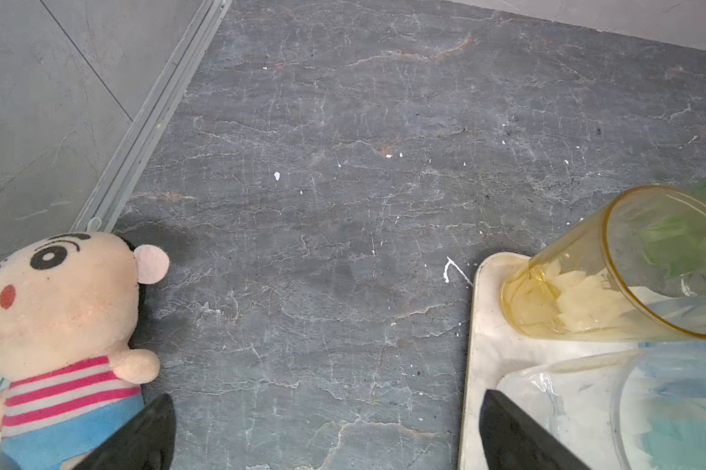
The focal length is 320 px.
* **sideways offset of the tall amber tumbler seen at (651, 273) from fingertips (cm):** 22 to the right
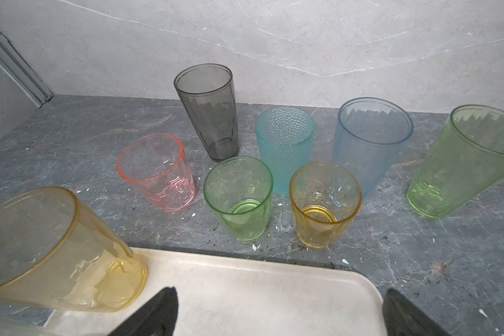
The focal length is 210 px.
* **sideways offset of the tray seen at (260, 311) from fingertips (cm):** 3 to the left
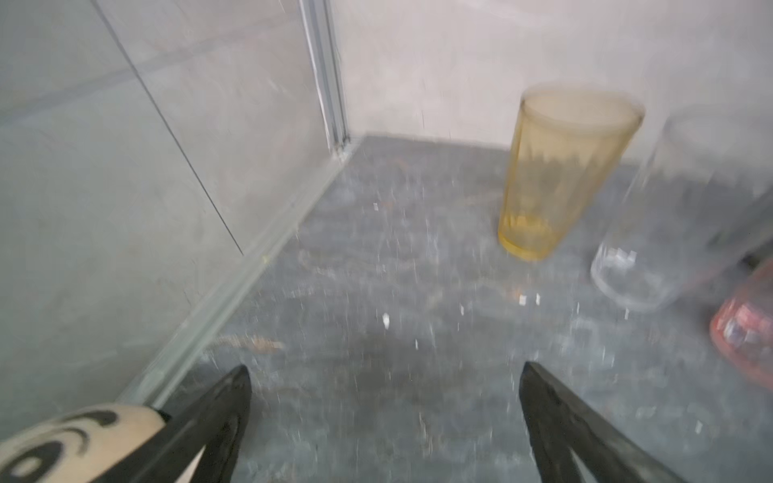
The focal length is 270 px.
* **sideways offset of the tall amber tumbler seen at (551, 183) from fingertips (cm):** 14 to the right
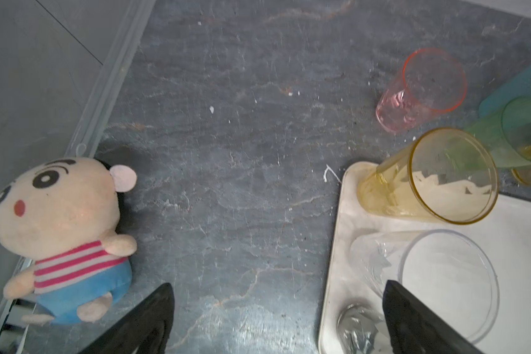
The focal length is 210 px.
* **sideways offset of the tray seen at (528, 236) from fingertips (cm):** 38 to the right
